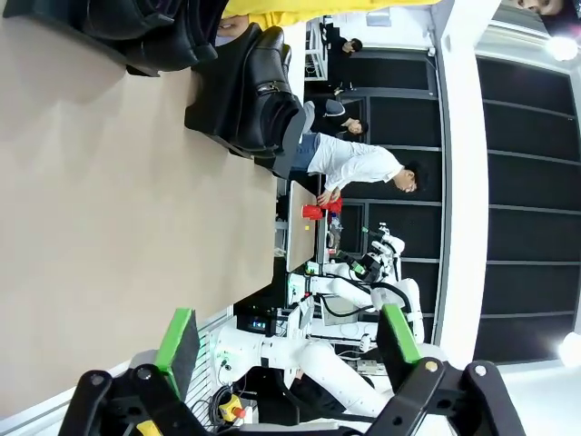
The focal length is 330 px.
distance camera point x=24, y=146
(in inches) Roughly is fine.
roughly 10 inches
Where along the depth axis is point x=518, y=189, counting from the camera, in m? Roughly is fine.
roughly 3.55 meters
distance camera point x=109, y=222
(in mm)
roughly 391 millimeters
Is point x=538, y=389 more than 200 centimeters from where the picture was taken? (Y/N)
Y
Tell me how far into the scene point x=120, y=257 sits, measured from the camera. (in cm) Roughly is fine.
roughly 42 centimeters
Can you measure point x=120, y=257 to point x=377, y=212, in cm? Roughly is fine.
roughly 414 centimeters
